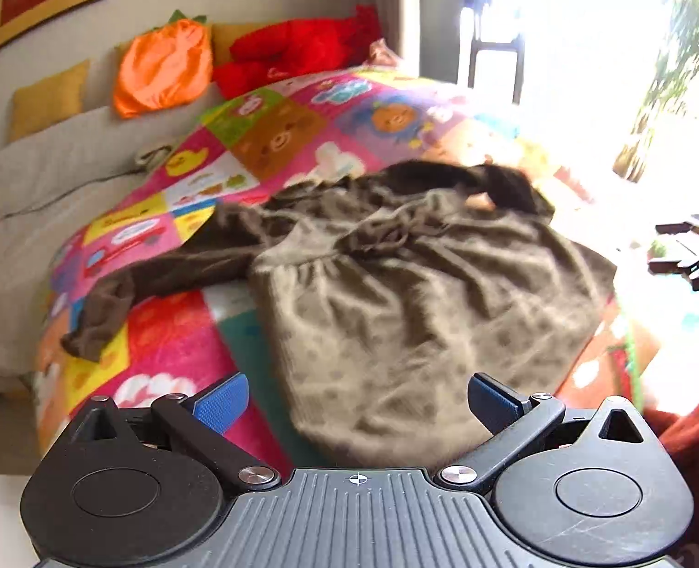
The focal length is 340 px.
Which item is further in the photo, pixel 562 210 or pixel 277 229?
pixel 562 210

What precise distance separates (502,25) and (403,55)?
2.272 m

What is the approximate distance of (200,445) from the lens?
0.069m

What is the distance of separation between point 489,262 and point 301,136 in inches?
19.51

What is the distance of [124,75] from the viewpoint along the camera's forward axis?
0.835m

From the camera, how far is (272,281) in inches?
11.60

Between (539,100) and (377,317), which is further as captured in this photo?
(539,100)

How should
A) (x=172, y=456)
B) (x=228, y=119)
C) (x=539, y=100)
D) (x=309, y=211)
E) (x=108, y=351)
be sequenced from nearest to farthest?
(x=172, y=456)
(x=108, y=351)
(x=309, y=211)
(x=228, y=119)
(x=539, y=100)

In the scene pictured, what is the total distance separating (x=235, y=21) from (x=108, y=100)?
0.584m

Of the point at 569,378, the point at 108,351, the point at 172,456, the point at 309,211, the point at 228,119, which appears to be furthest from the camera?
the point at 228,119

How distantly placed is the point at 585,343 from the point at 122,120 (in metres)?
1.325

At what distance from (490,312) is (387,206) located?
23.4cm

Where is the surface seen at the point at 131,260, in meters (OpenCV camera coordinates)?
(-0.307, -0.035, 0.414)

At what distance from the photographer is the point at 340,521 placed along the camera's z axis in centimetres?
4.8

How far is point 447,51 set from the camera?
106.6 centimetres

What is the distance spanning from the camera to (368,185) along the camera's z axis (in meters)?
0.535

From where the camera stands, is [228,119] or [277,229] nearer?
[277,229]

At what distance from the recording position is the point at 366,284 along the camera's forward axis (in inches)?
12.76

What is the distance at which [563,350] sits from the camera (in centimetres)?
26.1

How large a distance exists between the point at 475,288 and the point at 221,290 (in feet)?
0.839

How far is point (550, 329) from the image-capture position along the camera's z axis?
27.7 cm

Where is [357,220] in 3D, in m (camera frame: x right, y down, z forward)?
(0.010, -0.081, 0.440)

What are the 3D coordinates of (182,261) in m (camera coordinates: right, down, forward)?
(-0.175, -0.025, 0.331)
